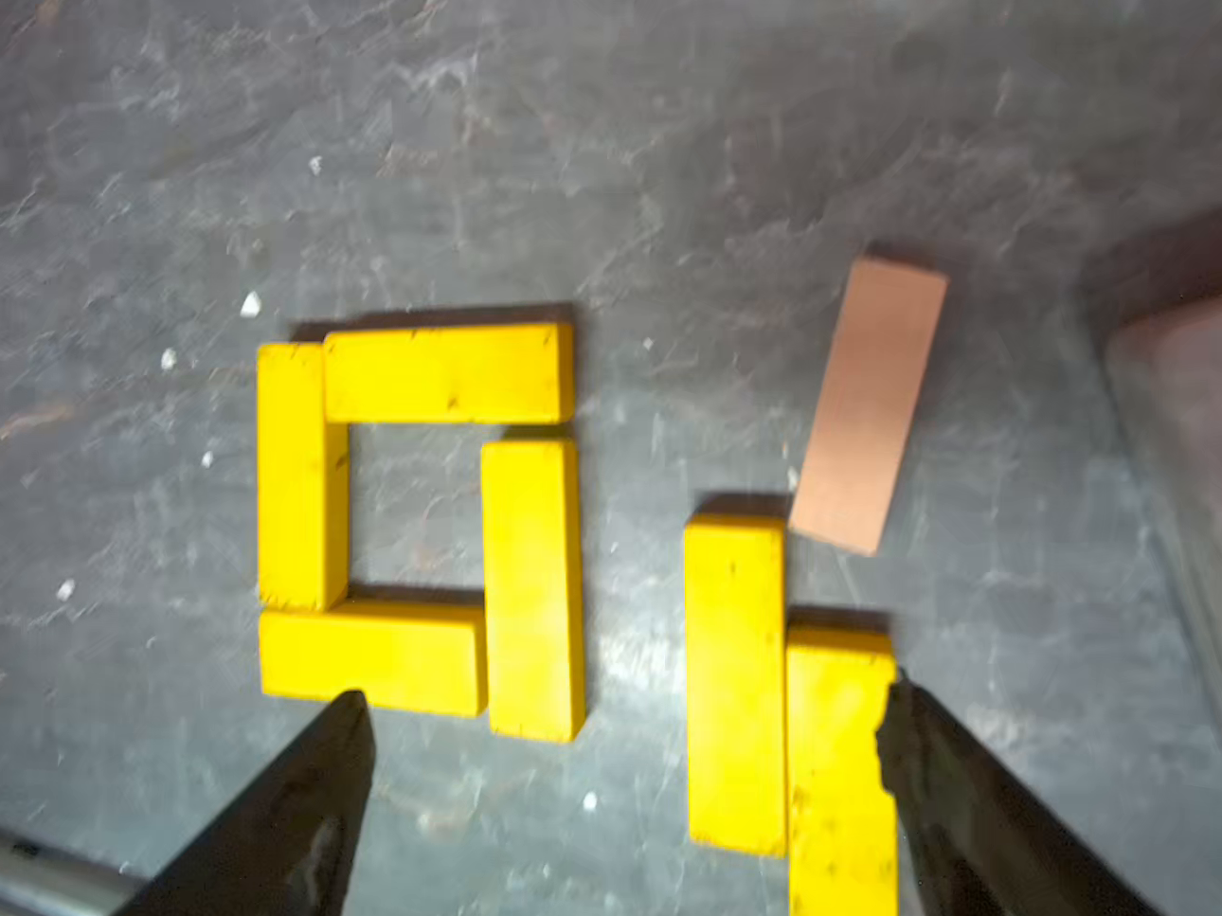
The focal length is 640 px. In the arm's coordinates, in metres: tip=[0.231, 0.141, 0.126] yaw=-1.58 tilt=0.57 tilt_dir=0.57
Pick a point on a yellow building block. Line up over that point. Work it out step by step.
Yellow building block: pixel (731, 546)
Going straight down, the gripper lands at: (738, 555)
Gap right in the image ≈ -0.002 m
Gap up in the image ≈ 0.002 m
Image right, in the arm's axes = (cos(yaw), sin(yaw)) = (cos(-1.58), sin(-1.58)) = (-0.009, -1.000)
Image up, in the arm's axes = (-sin(yaw), cos(yaw)) = (1.000, -0.009)
Move = gap right × image right + gap up × image up = -0.002 × (-0.009, -1.000) + 0.002 × (1.000, -0.009) = (0.002, 0.002) m
New position = tip + move = (0.231, 0.141) + (0.002, 0.002) = (0.233, 0.143) m
Length of the move = √(0.002² + 0.002²) = 0.003 m
Lined up before the move (within 0.02 m)? 0.003 < 0.02, so yes
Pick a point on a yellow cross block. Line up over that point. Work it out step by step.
Yellow cross block: pixel (530, 471)
Going straight down, the gripper lands at: (738, 555)
Gap right in the image ≈ -0.067 m
Gap up in the image ≈ 0.020 m
Image right, in the arm's axes = (cos(yaw), sin(yaw)) = (cos(-1.58), sin(-1.58)) = (-0.009, -1.000)
Image up, in the arm's axes = (-sin(yaw), cos(yaw)) = (1.000, -0.009)
Move = gap right × image right + gap up × image up = -0.067 × (-0.009, -1.000) + 0.020 × (1.000, -0.009) = (0.021, 0.067) m
New position = tip + move = (0.231, 0.141) + (0.021, 0.067) = (0.252, 0.208) m
Length of the move = √(0.021² + 0.067²) = 0.070 m
Lined up before the move (within 0.02 m)? 0.070 ≥ 0.02, so no
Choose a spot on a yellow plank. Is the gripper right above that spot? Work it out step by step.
Yellow plank: pixel (302, 447)
Going straight down, the gripper lands at: (738, 555)
Gap right in the image ≈ -0.160 m
Gap up in the image ≈ 0.024 m
Image right, in the arm's axes = (cos(yaw), sin(yaw)) = (cos(-1.58), sin(-1.58)) = (-0.009, -1.000)
Image up, in the arm's axes = (-sin(yaw), cos(yaw)) = (1.000, -0.009)
Move = gap right × image right + gap up × image up = -0.160 × (-0.009, -1.000) + 0.024 × (1.000, -0.009) = (0.025, 0.160) m
New position = tip + move = (0.231, 0.141) + (0.025, 0.160) = (0.256, 0.301) m
Length of the move = √(0.025² + 0.160²) = 0.162 m
Lined up (within 0.02 m)? 0.162 ≥ 0.02, so no
